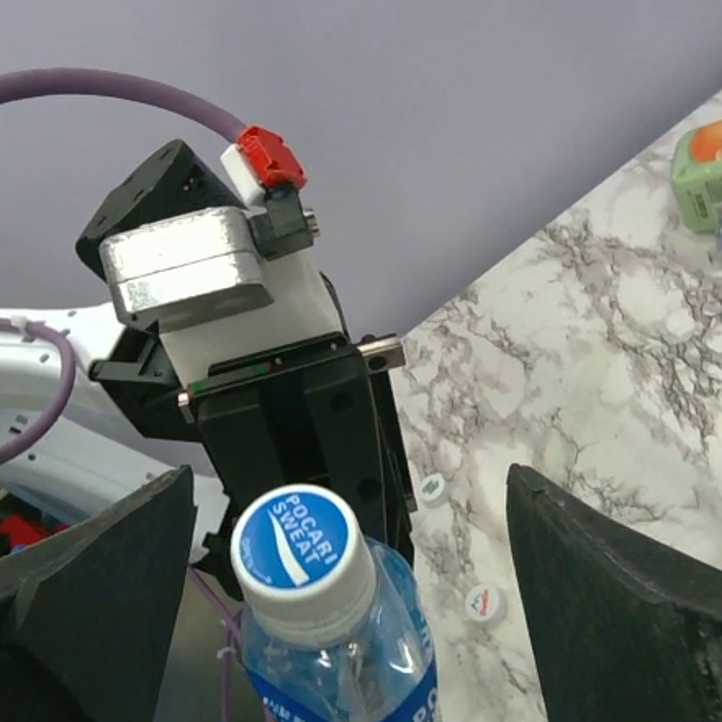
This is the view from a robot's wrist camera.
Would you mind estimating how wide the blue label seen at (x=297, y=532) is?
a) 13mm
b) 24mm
b

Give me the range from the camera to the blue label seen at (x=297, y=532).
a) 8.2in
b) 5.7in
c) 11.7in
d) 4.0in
b

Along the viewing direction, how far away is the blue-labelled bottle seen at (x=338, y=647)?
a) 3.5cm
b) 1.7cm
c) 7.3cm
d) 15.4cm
d

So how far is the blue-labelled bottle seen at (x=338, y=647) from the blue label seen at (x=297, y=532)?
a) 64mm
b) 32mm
b

